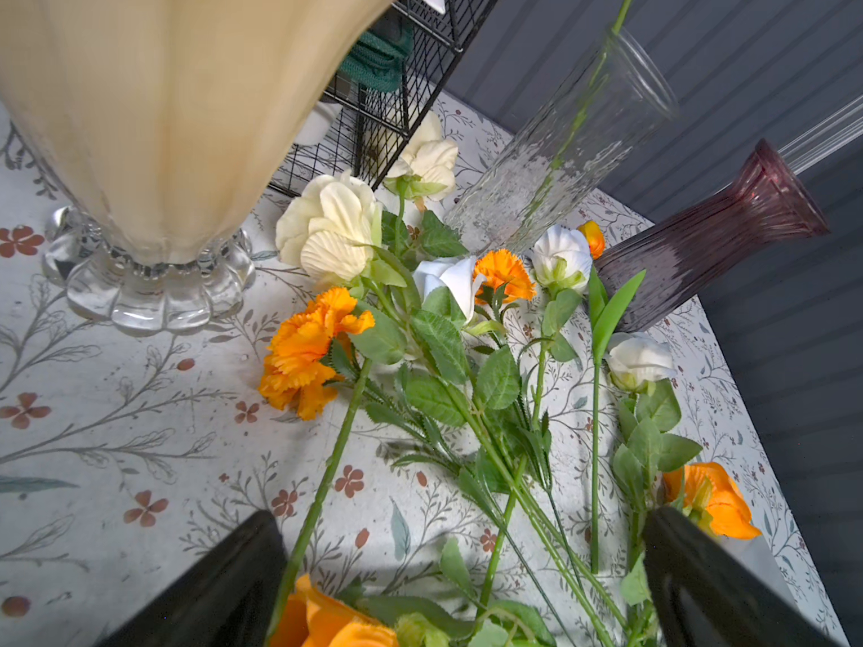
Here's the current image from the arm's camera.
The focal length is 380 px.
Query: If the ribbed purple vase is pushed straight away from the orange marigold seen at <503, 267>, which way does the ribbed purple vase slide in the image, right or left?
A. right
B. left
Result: A
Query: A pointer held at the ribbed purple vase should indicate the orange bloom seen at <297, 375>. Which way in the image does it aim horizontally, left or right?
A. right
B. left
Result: B
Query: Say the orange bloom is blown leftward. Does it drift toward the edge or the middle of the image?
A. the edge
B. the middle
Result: A
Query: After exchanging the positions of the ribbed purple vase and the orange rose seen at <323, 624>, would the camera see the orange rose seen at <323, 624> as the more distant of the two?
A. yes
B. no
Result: A
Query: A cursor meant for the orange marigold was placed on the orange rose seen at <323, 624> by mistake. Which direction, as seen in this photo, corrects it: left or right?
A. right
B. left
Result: A
